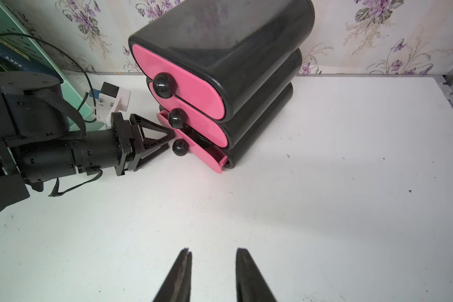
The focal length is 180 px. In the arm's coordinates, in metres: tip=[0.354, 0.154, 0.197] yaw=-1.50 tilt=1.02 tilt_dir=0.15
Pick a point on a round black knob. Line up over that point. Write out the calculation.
Round black knob: at (180, 148)
Spot straight below the gripper: (227, 269)
Error right in the picture: about -0.077 m
Error up in the picture: about 0.180 m
Picture right, in the arm's axes = (cos(yaw), sin(yaw)) = (cos(-1.50), sin(-1.50)) = (0.071, -0.997)
Picture up, in the arm's axes = (-sin(yaw), cos(yaw)) = (0.997, 0.071)
Move = error right * picture right + error up * picture up = -0.077 * (0.071, -0.997) + 0.180 * (0.997, 0.071) = (0.174, 0.090) m
New position = tip + move = (0.354, 0.154) + (0.174, 0.090) = (0.528, 0.244) m
Length of the move = sqrt(0.174^2 + 0.090^2) = 0.196 m
Already lined up (within 0.02 m)? 0.196 >= 0.02, so no
